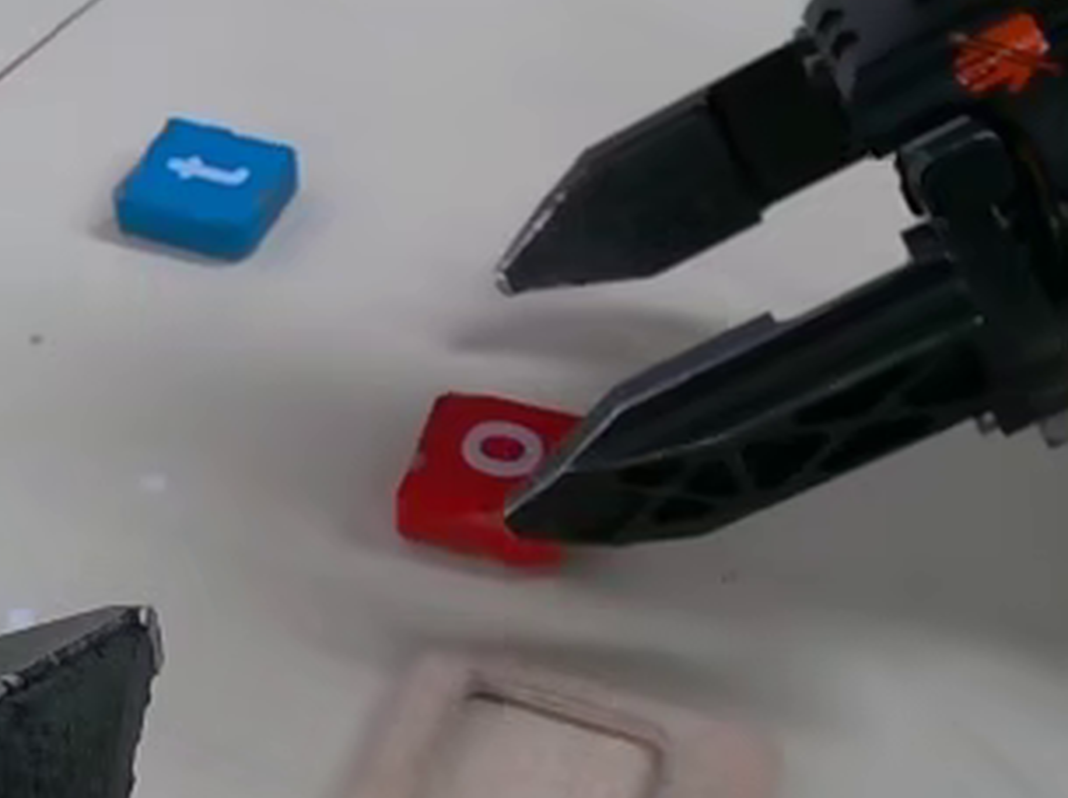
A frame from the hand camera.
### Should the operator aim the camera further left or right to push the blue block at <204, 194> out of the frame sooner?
Right.

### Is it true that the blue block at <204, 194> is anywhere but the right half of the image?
Yes.

